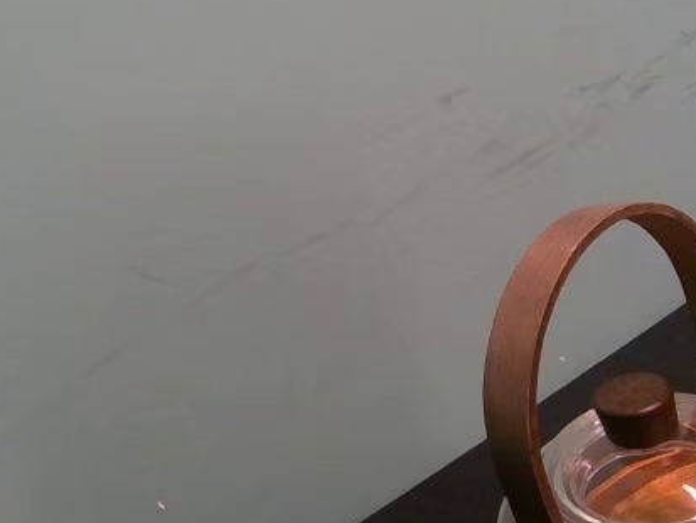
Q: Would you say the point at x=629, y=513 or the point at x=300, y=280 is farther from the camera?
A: From the camera's viewpoint, the farther of the point at x=629, y=513 and the point at x=300, y=280 is the point at x=300, y=280.
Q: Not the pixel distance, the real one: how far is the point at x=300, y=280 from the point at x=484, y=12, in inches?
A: The straight-line distance between the point at x=300, y=280 and the point at x=484, y=12 is 7.9 inches.
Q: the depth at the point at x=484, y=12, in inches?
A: The distance between the lens and the point at x=484, y=12 is 16.1 inches.
